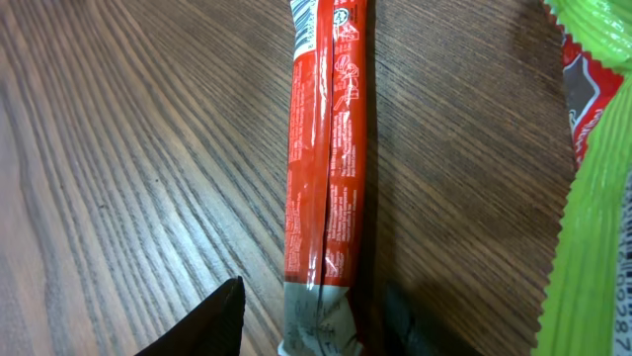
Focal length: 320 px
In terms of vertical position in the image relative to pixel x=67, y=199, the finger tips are further down.
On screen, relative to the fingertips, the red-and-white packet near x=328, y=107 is higher.
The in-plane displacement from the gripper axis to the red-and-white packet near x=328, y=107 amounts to 0.5 centimeters to the right and 4.8 centimeters up.
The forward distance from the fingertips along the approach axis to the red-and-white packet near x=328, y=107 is 3.5 centimeters.
